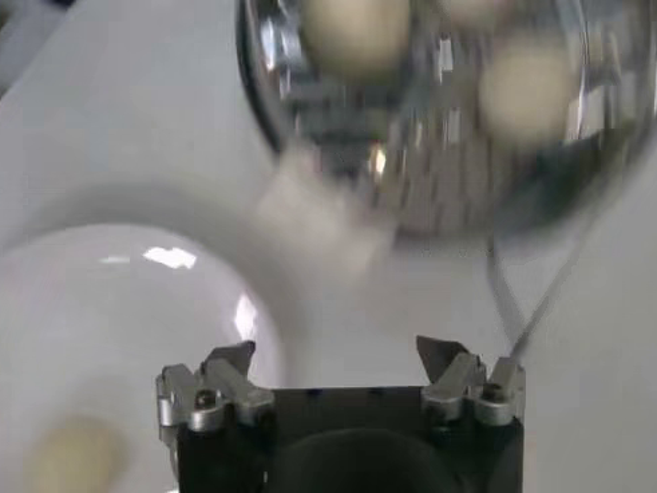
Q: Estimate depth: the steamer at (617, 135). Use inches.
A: 11.9 in
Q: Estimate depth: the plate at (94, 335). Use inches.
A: 16.6 in
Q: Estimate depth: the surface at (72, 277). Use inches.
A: 16.1 in
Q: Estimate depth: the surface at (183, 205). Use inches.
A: 17.4 in
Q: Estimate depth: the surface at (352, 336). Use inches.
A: 19.1 in
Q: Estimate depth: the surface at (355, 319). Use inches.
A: 19.1 in
